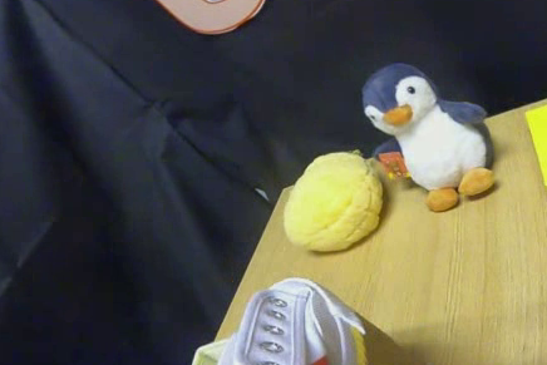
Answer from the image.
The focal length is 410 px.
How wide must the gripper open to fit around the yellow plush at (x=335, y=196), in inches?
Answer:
5.5
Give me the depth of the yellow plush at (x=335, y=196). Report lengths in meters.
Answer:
0.589
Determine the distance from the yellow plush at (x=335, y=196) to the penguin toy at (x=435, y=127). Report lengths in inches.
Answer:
7.1
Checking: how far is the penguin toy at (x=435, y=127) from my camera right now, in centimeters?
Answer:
52.1
